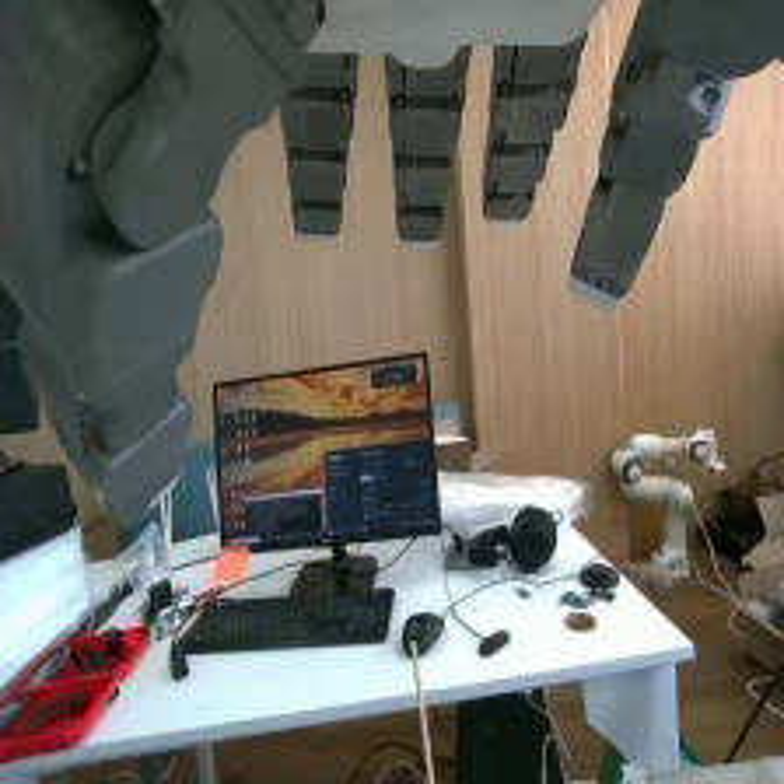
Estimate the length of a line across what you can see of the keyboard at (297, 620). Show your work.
Physical size ≈ 43.6 cm
Opposite edges: (189, 628), (388, 615)
Size in the image = √((388 − 189)² + (628 − 615)²) = 199 px
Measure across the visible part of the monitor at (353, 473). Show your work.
Physical size ≈ 52.9 cm
Opposite edges: (217, 483), (430, 468)
Size in the image = √((430 − 217)² + (483 − 468)²) = 214 px
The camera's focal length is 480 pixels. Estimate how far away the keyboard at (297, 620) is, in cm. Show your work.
Depth = focal length × physical size / size in the image = 480 × 43.6 / 199 = 105.2 cm
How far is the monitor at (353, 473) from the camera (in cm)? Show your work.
Depth = focal length × physical size / size in the image = 480 × 52.9 / 214 = 118.7 cm
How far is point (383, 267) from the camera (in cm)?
291.9
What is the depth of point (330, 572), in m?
1.188
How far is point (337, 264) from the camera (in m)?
2.915
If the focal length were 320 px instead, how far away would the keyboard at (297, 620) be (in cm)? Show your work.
Depth = focal length × physical size / size in the image = 320 × 43.6 / 199 = 70.1 cm
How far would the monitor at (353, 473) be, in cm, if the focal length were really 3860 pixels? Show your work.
Depth = focal length × physical size / size in the image = 3860 × 52.9 / 214 = 954.2 cm
